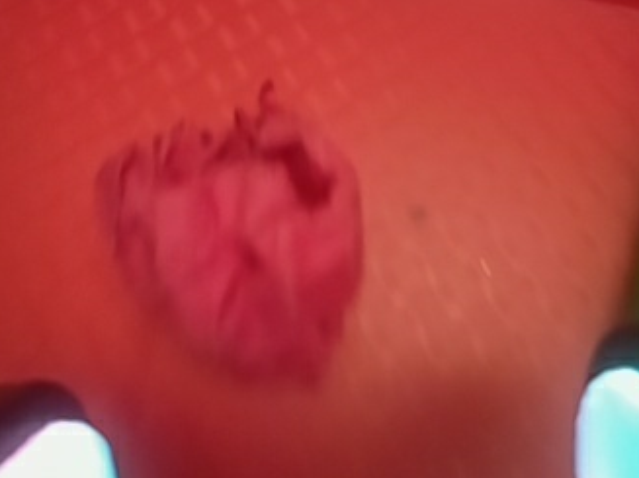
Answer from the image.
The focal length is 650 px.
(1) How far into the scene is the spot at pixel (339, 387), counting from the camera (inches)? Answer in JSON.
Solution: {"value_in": 5.0}
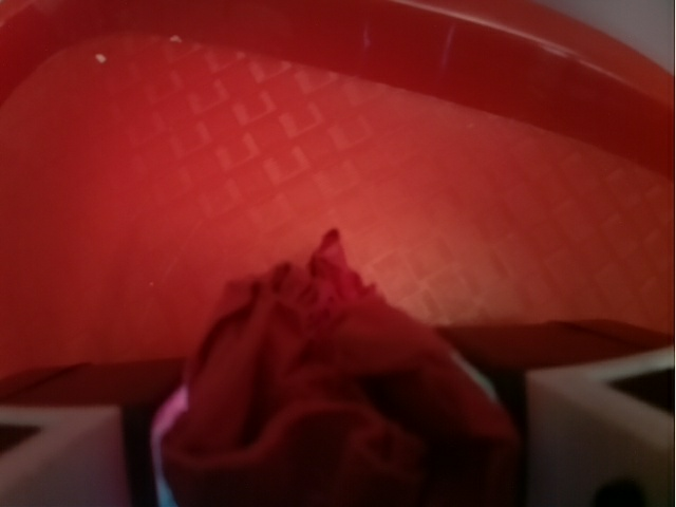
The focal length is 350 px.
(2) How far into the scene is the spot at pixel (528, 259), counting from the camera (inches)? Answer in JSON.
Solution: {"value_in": 2.7}
